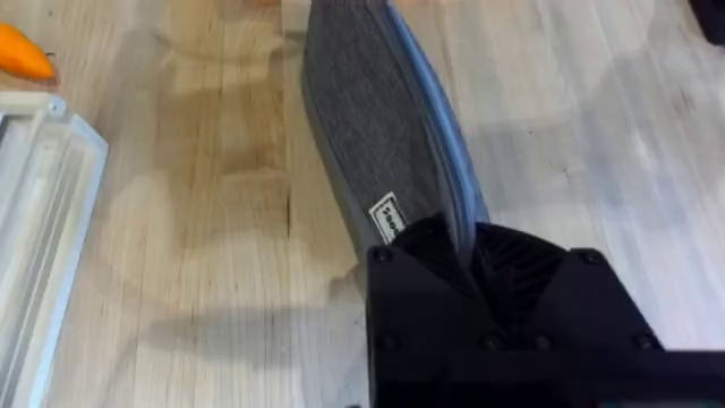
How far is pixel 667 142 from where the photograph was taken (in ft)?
1.097

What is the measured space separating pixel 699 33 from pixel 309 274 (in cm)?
41.5

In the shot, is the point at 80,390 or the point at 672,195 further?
the point at 672,195

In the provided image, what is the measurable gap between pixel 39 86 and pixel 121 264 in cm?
15.3

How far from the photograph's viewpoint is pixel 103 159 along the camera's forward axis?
0.282m

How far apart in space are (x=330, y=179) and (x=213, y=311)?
0.116 metres

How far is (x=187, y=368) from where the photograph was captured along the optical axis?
245mm

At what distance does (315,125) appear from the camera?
0.299 metres

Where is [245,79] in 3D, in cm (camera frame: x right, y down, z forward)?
(-8.7, -9.8, 31.7)

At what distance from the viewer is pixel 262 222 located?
0.916ft

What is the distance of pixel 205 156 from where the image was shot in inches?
11.51

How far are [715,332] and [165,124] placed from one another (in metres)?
0.411

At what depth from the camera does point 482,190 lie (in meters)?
0.304

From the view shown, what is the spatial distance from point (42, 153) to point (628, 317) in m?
0.303

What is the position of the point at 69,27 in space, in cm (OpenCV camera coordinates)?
(-22.5, -14.0, 32.0)

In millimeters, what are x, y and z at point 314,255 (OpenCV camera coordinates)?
(-30, 32, 275)

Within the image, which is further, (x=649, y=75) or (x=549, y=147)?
(x=649, y=75)

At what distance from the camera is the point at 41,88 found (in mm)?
299

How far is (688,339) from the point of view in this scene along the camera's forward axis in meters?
0.279

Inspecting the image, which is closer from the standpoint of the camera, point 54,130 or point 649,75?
point 54,130

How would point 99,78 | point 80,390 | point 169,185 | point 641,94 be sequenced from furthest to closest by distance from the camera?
1. point 641,94
2. point 99,78
3. point 169,185
4. point 80,390

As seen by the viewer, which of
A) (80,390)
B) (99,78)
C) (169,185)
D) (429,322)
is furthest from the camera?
(99,78)
